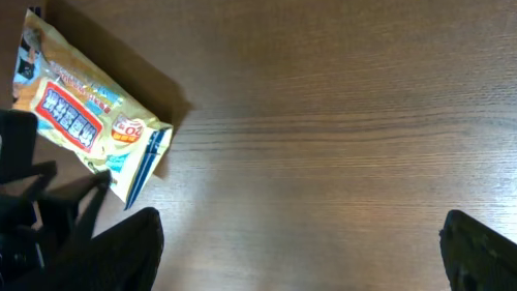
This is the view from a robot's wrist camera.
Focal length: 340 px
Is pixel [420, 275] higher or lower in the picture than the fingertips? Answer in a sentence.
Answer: In the picture, pixel [420, 275] appears lower than the fingertips.
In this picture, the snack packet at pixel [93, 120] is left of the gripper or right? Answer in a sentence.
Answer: That's left.
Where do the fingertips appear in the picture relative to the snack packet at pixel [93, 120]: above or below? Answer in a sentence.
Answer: In the picture, the fingertips are below the snack packet at pixel [93, 120].
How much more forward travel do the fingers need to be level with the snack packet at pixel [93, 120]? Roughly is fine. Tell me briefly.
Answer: Approx. 24 centimeters.
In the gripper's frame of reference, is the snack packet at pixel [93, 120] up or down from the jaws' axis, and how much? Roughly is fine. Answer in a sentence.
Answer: Move the gripper 9 centimeters down.
